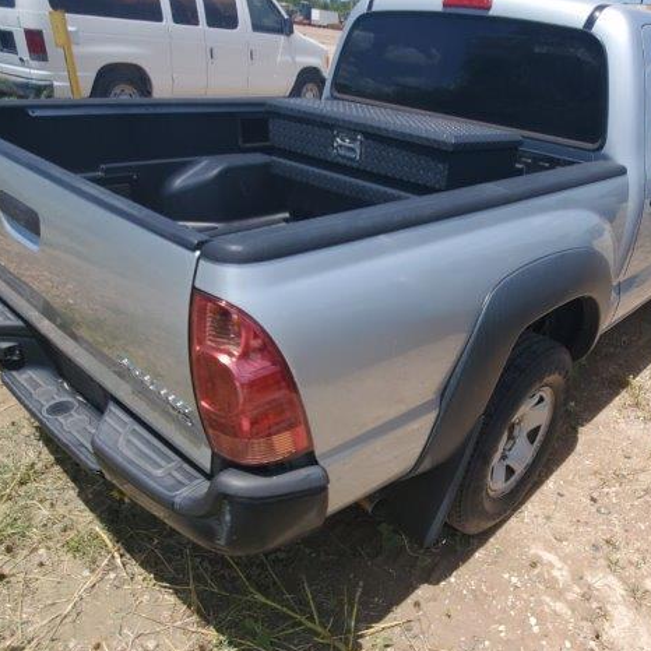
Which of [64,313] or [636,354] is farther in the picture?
[636,354]

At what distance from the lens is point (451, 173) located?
2.34 meters

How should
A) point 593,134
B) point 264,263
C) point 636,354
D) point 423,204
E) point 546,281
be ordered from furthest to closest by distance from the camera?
point 636,354, point 593,134, point 546,281, point 423,204, point 264,263

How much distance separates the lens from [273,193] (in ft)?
10.4

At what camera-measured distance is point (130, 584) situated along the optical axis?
2399 mm

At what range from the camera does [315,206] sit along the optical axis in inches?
120

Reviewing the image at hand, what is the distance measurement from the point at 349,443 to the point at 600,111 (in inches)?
74.7

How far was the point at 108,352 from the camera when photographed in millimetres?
1912

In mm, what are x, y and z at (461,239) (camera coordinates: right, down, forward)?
(392, -244, 1802)

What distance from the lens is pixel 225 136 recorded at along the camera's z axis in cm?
346

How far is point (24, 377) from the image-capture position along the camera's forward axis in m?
2.38

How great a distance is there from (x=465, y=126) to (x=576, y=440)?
5.65 feet

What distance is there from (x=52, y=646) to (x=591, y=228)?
7.76 feet

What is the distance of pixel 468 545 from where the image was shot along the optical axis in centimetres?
261

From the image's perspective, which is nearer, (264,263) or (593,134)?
(264,263)

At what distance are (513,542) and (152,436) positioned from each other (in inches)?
63.5

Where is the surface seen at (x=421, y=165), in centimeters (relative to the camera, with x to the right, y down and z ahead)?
(37, -61, 243)

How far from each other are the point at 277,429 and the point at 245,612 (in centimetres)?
110

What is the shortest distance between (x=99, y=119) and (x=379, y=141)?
131 cm

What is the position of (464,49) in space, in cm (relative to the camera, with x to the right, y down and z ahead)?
(67, -132, 306)

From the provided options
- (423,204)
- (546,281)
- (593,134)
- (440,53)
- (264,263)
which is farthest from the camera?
(440,53)

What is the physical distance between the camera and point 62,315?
2.10 m
